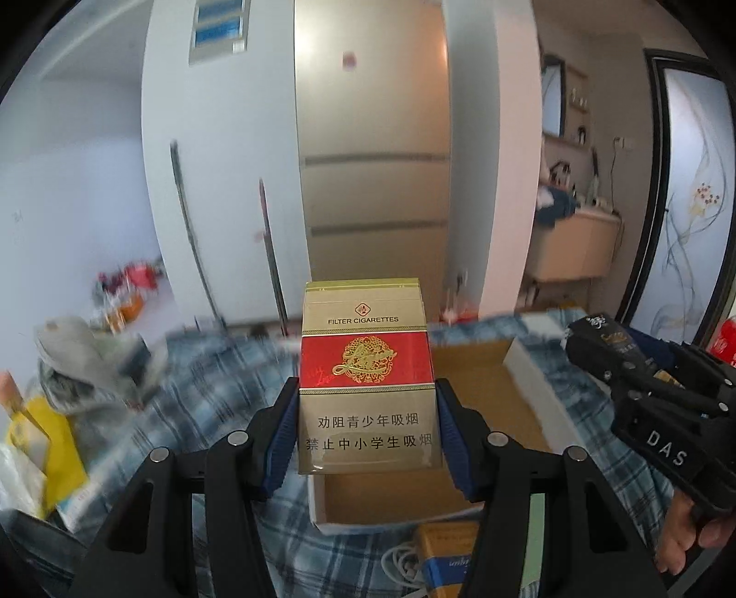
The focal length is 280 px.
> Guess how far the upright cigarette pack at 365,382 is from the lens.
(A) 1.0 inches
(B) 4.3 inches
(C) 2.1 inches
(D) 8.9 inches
B
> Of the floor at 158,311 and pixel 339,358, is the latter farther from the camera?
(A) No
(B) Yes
A
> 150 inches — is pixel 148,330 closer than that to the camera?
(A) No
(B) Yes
B
